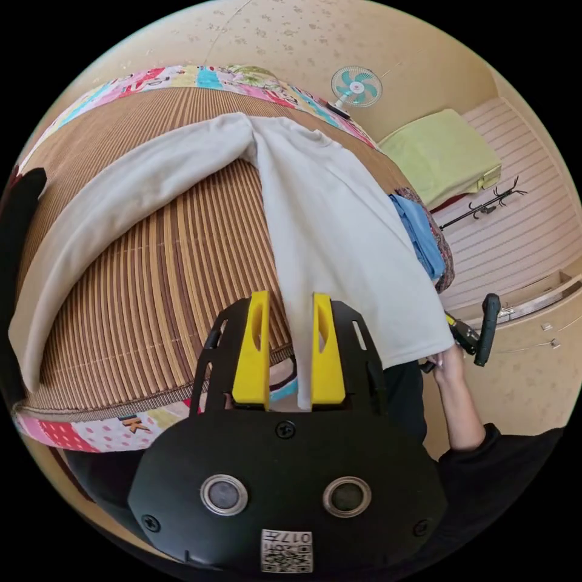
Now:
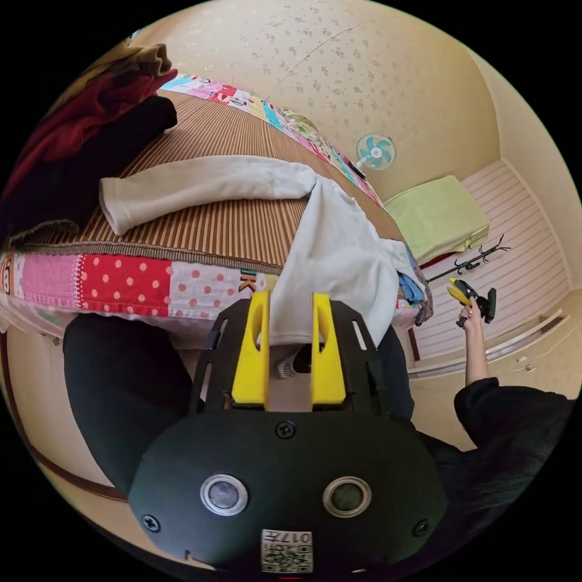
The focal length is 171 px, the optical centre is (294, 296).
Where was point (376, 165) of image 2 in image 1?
[360, 102]
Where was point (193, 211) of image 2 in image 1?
[59, 326]
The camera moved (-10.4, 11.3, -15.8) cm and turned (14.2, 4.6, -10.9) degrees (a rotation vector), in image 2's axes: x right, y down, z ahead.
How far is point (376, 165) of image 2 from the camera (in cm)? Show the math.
Same point in image 1: (360, 102)
Lens distortion: too large to triangulate
Estimated depth ≈ 112.2 cm
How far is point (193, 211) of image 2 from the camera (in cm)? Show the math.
Same point in image 1: (59, 326)
Lens distortion: too large to triangulate
Estimated depth ≈ 19.5 cm
